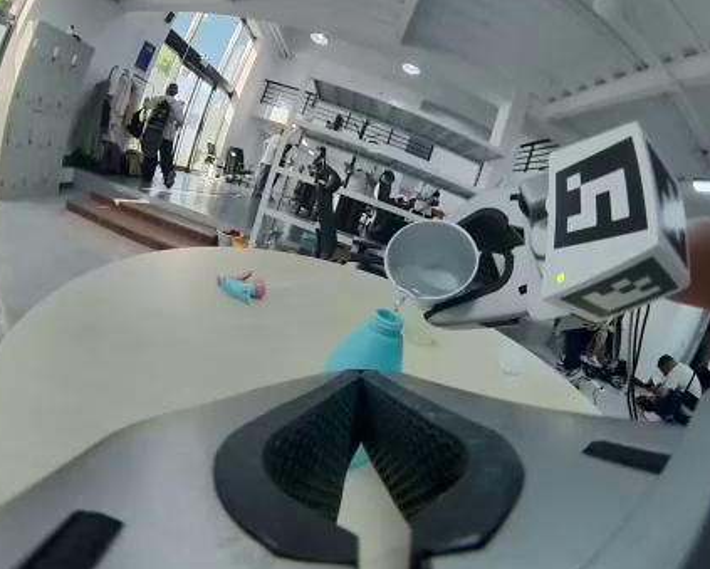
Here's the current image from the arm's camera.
**Give the depth of the spot at (475,61) relative to the camera. (in meters) Tell me briefly.**
It's roughly 1.94 m from the lens.

**Report the depth value at the spot at (331,272). (in meters) Tell me briefly.**
It's roughly 0.73 m from the lens.

**Tell me how far into the scene the spot at (412,31) sits, measured from the camera. (in meters) Tell me briefly.**
Roughly 1.81 m.

**Quick one: depth of the spot at (526,230)? (in meters) Tell me briefly.**
0.16 m from the camera.

**At what distance from the camera does the spot at (428,120) appear? (in meters) Tell me briefly.**
Depth: 1.82 m.

**How much more remote from the camera is the spot at (512,39) than the spot at (457,373)? (in meters) Tell me briefly.**
By about 0.98 m.

**how far the spot at (526,230) from the spot at (428,120)
(in meters) Tell me briefly.**
About 2.19 m.

